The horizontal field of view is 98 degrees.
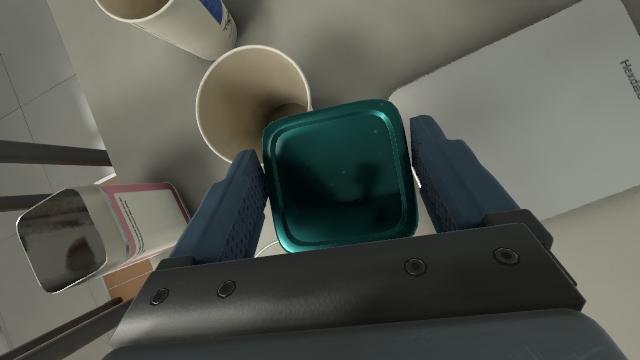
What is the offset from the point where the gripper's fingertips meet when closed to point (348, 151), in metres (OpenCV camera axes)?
(0.007, -0.002, -0.008)

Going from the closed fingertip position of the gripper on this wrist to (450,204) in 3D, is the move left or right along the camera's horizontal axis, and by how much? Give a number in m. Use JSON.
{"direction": "right", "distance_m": 0.033}

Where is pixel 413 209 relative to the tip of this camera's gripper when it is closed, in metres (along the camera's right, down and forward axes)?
(0.039, 0.028, -0.014)

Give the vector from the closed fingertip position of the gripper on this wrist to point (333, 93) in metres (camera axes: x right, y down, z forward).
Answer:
(0.007, -0.081, 0.150)

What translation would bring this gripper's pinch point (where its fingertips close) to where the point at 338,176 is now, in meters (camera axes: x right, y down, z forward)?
(0.002, 0.011, -0.007)

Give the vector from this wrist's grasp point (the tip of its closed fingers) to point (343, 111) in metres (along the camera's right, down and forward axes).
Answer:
(0.005, -0.022, -0.009)

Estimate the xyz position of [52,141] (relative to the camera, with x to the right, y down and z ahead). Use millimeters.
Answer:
(-1396, -201, 1456)

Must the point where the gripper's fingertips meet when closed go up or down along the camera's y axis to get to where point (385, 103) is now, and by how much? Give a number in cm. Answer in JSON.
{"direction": "up", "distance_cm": 2.5}

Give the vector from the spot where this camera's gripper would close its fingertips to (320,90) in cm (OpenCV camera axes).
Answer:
(-0.7, -8.5, 15.2)

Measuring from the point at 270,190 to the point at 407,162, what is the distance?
73mm

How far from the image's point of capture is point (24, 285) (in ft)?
4.929

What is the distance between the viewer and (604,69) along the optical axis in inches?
9.66

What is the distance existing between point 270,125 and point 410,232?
9.2 cm

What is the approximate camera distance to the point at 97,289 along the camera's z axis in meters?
1.427

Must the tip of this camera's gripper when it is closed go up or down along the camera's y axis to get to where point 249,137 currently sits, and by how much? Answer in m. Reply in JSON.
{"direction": "up", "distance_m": 0.028}

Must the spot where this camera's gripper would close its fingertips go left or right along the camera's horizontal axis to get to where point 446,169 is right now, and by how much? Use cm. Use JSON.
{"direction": "right", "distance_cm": 3.7}

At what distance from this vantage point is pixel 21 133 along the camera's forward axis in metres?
1.487

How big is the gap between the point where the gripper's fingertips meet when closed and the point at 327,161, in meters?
0.008

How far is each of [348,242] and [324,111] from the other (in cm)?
6.9

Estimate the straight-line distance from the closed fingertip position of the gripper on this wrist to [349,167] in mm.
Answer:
13
